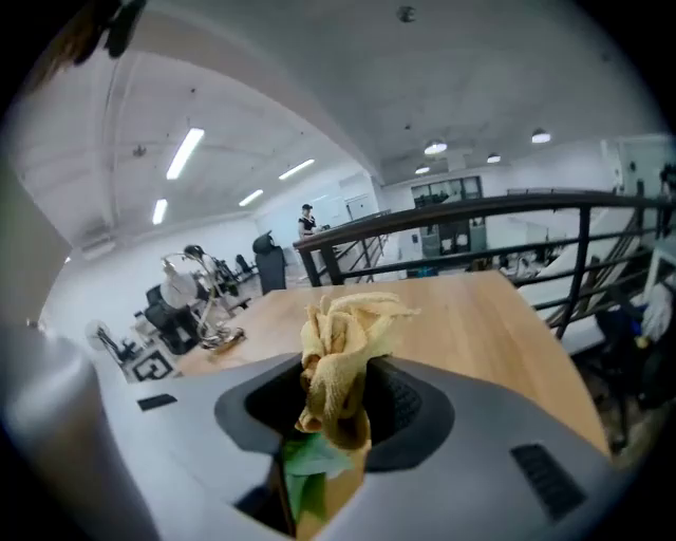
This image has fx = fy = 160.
The z-distance from the camera to the surface at column 257, row 184 is 16 ft.
The z-distance from the camera to the surface at column 330, row 160 is 14 ft.
The difference in camera distance, the surface at column 452, row 230 minus the surface at column 408, row 159, is 4 ft.
The straight-line distance between the surface at column 452, row 230 and the surface at column 303, row 157 is 22 ft.
